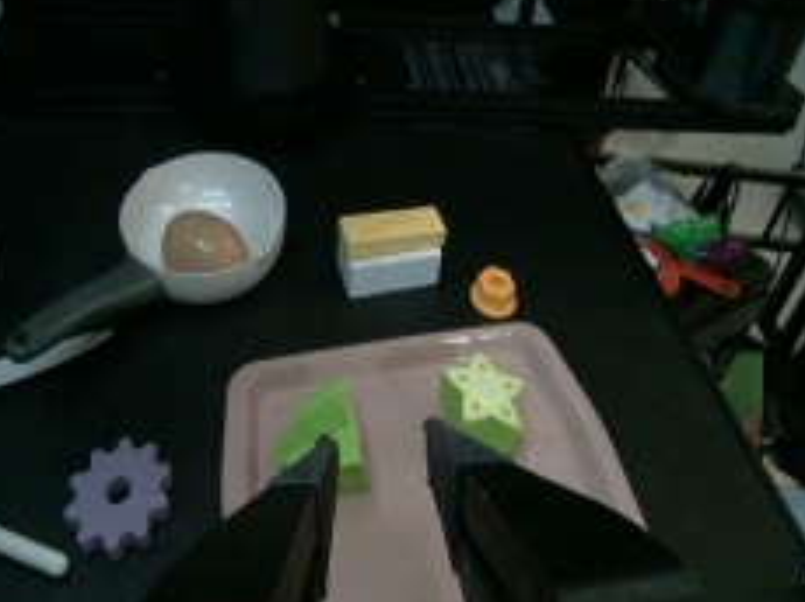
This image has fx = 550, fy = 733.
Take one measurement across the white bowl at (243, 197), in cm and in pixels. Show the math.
True size ≈ 11.9 cm
Edges: (120, 229), (285, 229)
Size in pixels = 285 - 120 = 165 px
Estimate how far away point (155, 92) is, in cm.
52.6
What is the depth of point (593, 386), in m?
0.372
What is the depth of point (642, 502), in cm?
32.5
